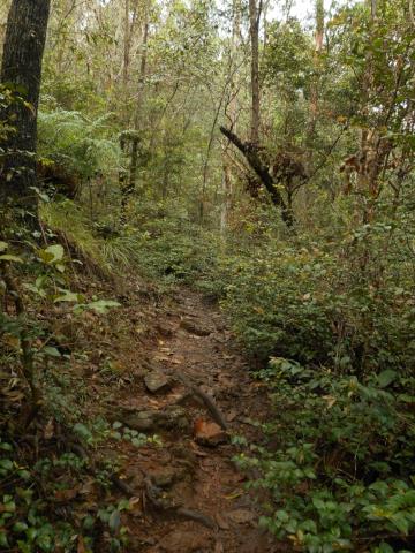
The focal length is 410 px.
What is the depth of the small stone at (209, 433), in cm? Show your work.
Endpoints: (194, 435), (228, 435)
Physical size ≈ 31.0 cm
Size in the image = 228 - 194 = 34 px
Distance = focal length × physical size / size in the image = 410 × 31.0 / 34 = 373.8 cm
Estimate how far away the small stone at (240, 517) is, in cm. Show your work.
Endpoints: (226, 516), (254, 516)
Physical size ≈ 19.4 cm
Size in the image = 254 - 226 = 28 px
Distance = focal length × physical size / size in the image = 410 × 19.4 / 28 = 284.1 cm
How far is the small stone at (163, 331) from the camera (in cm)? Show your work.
Endpoints: (155, 327), (172, 335)
Physical size ≈ 27.1 cm
Size in the image = √((172 - 155)² + (335 - 327)²) = 19 px
Distance = focal length × physical size / size in the image = 410 × 27.1 / 19 = 584.8 cm
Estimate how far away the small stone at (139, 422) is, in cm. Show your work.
Endpoints: (124, 421), (154, 421)
Physical size ≈ 25.5 cm
Size in the image = 154 - 124 = 30 px
Distance = focal length × physical size / size in the image = 410 × 25.5 / 30 = 348.5 cm
